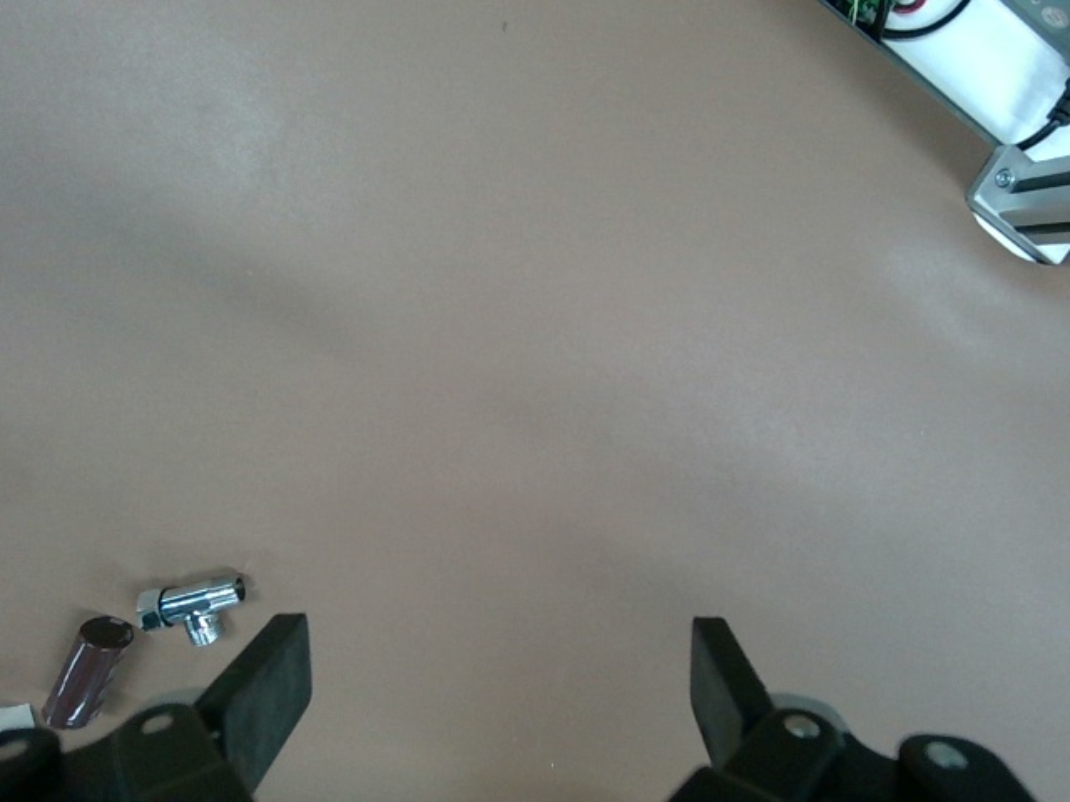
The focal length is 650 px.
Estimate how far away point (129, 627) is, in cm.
40.3
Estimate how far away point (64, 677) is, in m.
0.384
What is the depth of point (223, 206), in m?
0.363
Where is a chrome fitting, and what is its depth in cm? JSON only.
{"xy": [193, 604], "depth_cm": 38.9}
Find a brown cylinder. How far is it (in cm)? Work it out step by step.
Location: (87, 669)
Endpoints: (64, 662), (108, 683)
Apparent size = √((108 - 64)² + (683 - 662)²) = 49 px
True size ≈ 2.7 cm
Depth = focal length · true size / apparent size = 650 · 2.7 / 49 = 35.8 cm
